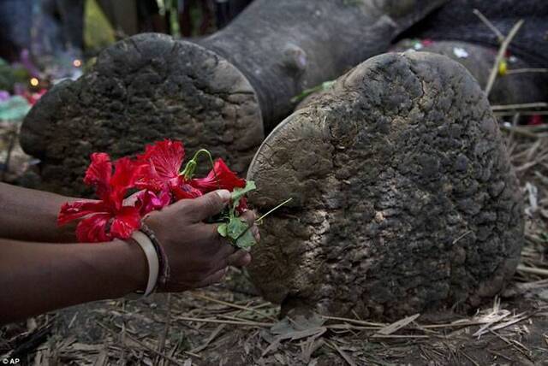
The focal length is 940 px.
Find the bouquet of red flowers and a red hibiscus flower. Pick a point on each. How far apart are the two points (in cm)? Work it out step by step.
Bouquet of red flowers: at (153, 192), depth ≈ 105.3 cm
Red hibiscus flower: at (109, 203), depth ≈ 102.3 cm
Gap across the image ≈ 4.6 cm
Depth gap = 105.3 - 102.3 = 3.0 cm
Total distance = √(gap across the image² + depth gap²) = √(4.6² + 3.0²) = 5.5 cm
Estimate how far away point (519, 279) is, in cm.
144.9
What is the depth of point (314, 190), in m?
1.231
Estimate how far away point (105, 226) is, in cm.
101.1
